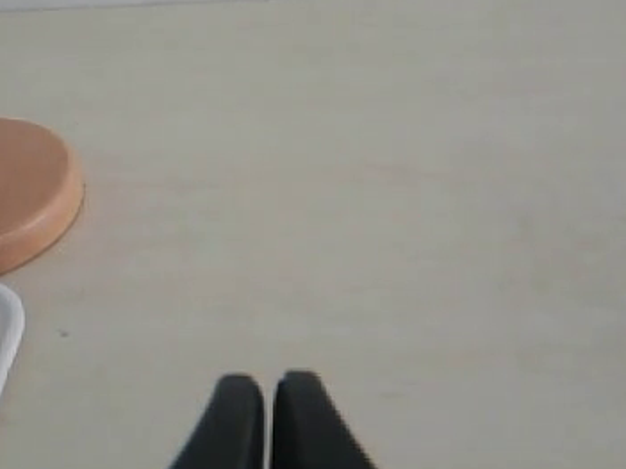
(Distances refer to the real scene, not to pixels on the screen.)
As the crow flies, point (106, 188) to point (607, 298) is 25.5 centimeters.
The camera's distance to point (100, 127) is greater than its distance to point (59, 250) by 9.3 centimeters.
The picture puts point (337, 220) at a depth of 43.6 centimeters.
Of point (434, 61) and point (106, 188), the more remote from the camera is point (434, 61).
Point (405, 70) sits 56.0 centimeters from the camera.
